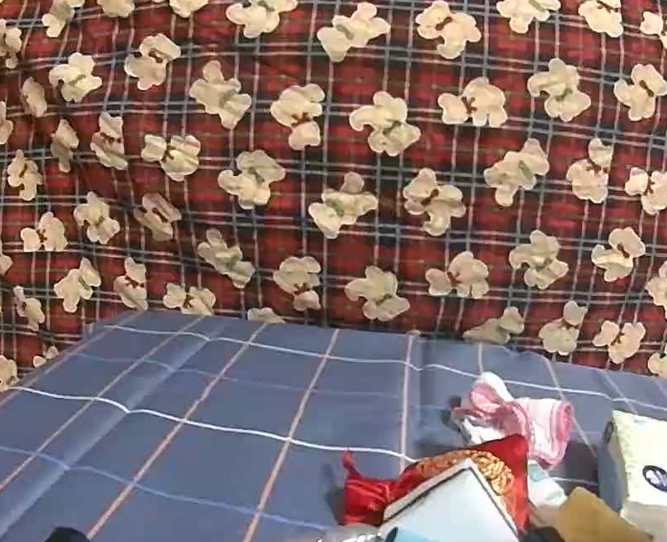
> Looking at this photo, what's the depth of the red bear-print quilt @ <402, 109>?
roughly 54.8cm
> How far is the blue checked table @ <168, 451> from me, looking through this camera?
roughly 34.1cm
> I want to know how far the pink frilly cloth @ <527, 414> is from the camera.
roughly 35.8cm
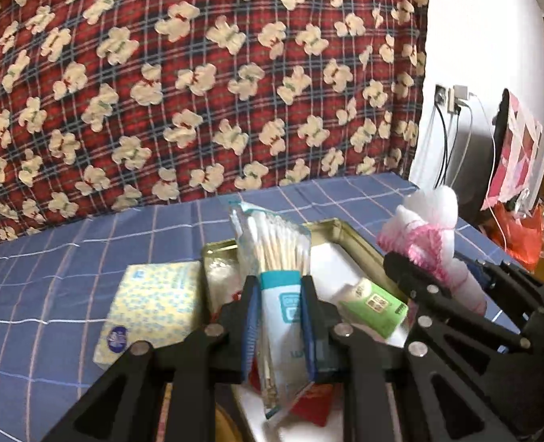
> Looking at this photo, what's the depth of the red bear-print cloth @ <190, 68>?
roughly 35.2cm
> How far is the open gold tin box @ <350, 234> from me, looking through this camera?
roughly 31.8cm
> I want to know how far the yellow tissue pack @ <154, 304> is from the camera.
roughly 19.8cm
